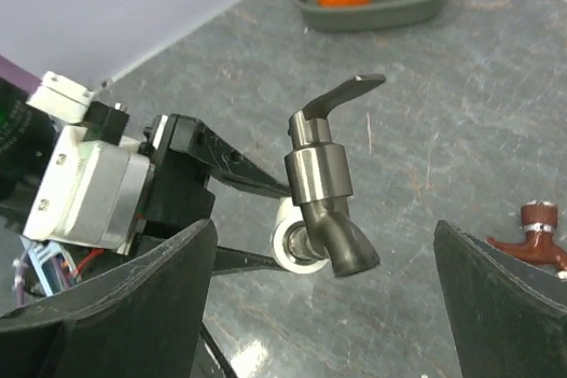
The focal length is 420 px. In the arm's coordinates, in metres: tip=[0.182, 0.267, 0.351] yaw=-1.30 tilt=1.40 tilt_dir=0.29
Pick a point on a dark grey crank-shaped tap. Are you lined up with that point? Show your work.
Dark grey crank-shaped tap: at (316, 164)
Spot straight below the gripper: (332, 251)
Gap right in the picture: about -0.006 m
Gap up in the picture: about 0.040 m
Picture right, in the arm's axes = (cos(yaw), sin(yaw)) = (cos(-1.30), sin(-1.30)) = (0.267, -0.964)
Picture up, in the arm's axes = (-sin(yaw), cos(yaw)) = (0.964, 0.267)
Move = gap right * picture right + gap up * picture up = -0.006 * (0.267, -0.964) + 0.040 * (0.964, 0.267) = (0.037, 0.016) m
Goal = tip + move = (0.182, 0.267) + (0.037, 0.016) = (0.219, 0.283) m
Distance to move = sqrt(0.037^2 + 0.016^2) = 0.040 m
Lined up (within 0.02 m)? 0.040 >= 0.02, so no
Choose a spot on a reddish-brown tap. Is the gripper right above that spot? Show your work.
Reddish-brown tap: at (539, 250)
Spot straight below the gripper: (332, 251)
Gap right in the picture: about 0.186 m
Gap up in the picture: about 0.096 m
Picture right, in the arm's axes = (cos(yaw), sin(yaw)) = (cos(-1.30), sin(-1.30)) = (0.267, -0.964)
Picture up, in the arm's axes = (-sin(yaw), cos(yaw)) = (0.964, 0.267)
Move = gap right * picture right + gap up * picture up = 0.186 * (0.267, -0.964) + 0.096 * (0.964, 0.267) = (0.142, -0.154) m
Goal = tip + move = (0.182, 0.267) + (0.142, -0.154) = (0.324, 0.113) m
Distance to move = sqrt(0.142^2 + (-0.154)^2) = 0.209 m
Lined up (within 0.02 m)? 0.209 >= 0.02, so no
